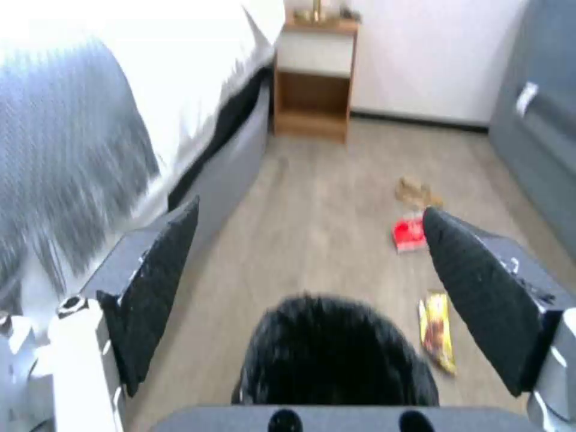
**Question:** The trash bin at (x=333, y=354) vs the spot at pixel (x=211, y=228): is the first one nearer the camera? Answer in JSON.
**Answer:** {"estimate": true}

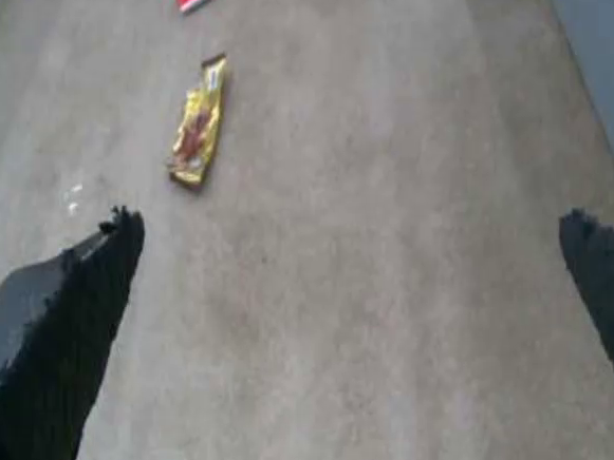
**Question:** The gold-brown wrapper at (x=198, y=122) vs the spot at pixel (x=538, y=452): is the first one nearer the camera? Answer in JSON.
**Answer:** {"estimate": false}

